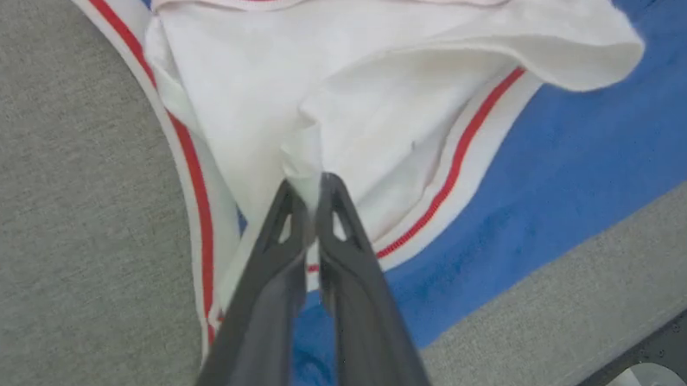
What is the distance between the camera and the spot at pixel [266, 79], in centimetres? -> 15.4
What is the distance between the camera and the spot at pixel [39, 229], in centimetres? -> 15.2
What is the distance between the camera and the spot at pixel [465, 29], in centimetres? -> 16.6
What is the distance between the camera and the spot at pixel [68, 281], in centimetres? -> 15.4
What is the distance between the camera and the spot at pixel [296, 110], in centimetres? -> 15.3
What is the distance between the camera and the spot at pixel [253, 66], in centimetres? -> 15.5
